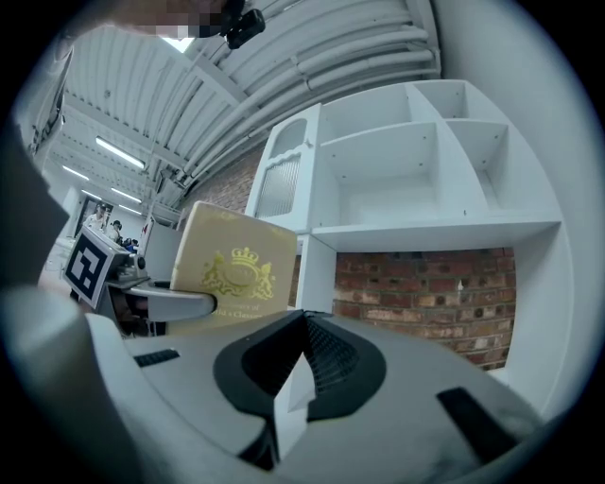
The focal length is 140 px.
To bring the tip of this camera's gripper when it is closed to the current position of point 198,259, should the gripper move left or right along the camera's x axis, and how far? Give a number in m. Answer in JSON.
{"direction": "left", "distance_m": 0.119}

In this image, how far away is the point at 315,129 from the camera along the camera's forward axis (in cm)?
46.4

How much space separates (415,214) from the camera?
1.465 feet

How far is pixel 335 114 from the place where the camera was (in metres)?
0.552

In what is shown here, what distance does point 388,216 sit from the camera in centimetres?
49.9

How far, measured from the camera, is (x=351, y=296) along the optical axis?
21.70 inches

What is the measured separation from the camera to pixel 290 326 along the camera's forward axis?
0.267ft

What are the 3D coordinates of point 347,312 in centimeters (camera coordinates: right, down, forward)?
(18.1, 30.0, 53.9)

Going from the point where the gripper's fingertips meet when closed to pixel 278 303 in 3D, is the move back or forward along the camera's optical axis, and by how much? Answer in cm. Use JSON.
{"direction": "forward", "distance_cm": 9.5}

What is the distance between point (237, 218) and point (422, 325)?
2.160 feet

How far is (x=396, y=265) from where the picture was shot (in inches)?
19.48

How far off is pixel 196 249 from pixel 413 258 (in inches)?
25.23

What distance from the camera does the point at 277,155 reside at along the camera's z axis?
55.6 cm

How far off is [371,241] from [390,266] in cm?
23.2

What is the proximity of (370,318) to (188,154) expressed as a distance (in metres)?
3.403

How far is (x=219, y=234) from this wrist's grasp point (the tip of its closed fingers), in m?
0.131

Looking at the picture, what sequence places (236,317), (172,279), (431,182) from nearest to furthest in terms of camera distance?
(172,279)
(236,317)
(431,182)

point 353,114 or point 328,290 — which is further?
point 353,114

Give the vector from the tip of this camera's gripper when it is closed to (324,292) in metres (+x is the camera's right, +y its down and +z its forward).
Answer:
(0.075, 0.115, 0.329)

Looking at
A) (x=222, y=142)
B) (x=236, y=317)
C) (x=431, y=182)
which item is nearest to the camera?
(x=236, y=317)

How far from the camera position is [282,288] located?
20.9cm

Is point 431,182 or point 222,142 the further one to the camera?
point 222,142

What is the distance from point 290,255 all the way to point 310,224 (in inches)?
6.30

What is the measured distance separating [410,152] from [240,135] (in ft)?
5.687

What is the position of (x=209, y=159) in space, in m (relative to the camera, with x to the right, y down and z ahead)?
(-1.345, -1.154, 1.664)

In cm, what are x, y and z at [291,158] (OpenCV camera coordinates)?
(-4.5, -30.8, 49.4)
